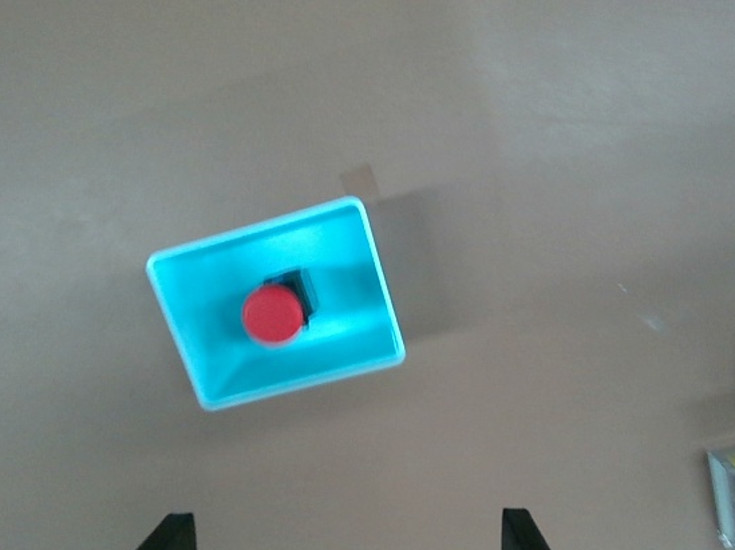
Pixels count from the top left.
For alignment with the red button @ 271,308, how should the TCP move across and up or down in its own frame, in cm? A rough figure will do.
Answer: You'd move 6 cm to the left and 6 cm up.
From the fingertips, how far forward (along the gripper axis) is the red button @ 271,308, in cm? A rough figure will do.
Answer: Estimated 16 cm.
